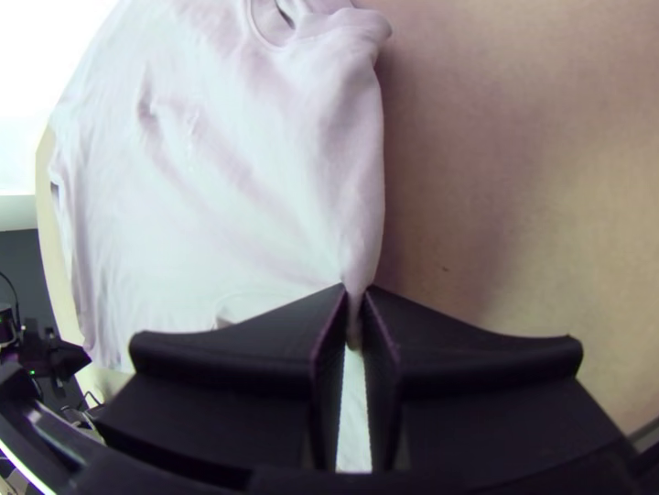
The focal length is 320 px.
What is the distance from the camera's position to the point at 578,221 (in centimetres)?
12.5

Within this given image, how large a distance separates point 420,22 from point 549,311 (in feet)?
0.591

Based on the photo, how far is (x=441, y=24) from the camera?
0.137 metres

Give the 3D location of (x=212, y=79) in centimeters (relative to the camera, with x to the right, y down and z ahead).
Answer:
(-9.0, -12.1, 19.8)

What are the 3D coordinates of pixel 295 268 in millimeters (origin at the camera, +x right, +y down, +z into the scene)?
(-20, 12, 186)

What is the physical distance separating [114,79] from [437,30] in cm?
39.1

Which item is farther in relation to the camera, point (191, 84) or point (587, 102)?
point (191, 84)

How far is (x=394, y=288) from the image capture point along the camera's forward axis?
175 millimetres

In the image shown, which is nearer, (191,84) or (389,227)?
(389,227)

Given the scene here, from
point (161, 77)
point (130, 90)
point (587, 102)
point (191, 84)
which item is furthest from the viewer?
point (130, 90)

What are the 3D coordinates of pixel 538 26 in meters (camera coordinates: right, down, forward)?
(0.115, -0.119, 0.112)

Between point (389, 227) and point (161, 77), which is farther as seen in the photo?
point (161, 77)

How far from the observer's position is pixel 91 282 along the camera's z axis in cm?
37.9

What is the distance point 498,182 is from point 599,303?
3.67 inches

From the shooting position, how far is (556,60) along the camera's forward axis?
0.113 meters

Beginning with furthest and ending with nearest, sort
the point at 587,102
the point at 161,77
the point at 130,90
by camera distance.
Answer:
the point at 130,90, the point at 161,77, the point at 587,102

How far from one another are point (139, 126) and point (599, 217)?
1.254 ft

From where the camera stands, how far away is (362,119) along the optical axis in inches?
4.99

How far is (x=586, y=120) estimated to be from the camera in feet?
0.371

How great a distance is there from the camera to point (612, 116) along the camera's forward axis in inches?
4.11

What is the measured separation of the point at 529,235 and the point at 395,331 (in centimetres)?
12.0

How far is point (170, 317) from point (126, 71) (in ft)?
0.959

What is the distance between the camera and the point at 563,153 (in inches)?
4.84
